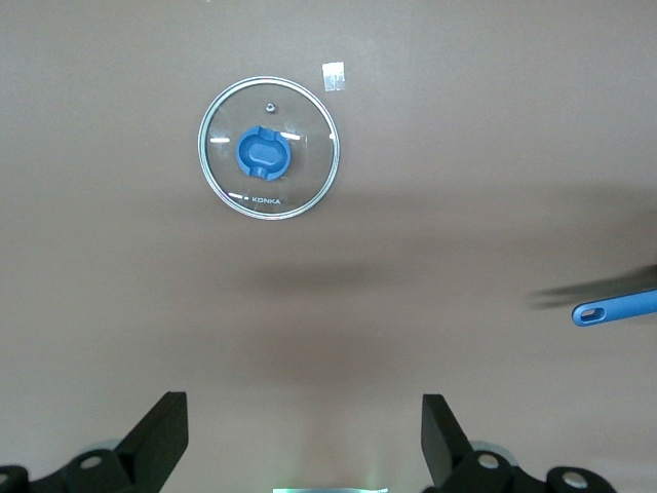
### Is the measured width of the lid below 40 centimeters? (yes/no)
yes

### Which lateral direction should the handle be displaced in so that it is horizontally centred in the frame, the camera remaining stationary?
left

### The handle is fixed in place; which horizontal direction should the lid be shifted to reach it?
right

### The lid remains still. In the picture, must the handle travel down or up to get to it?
up

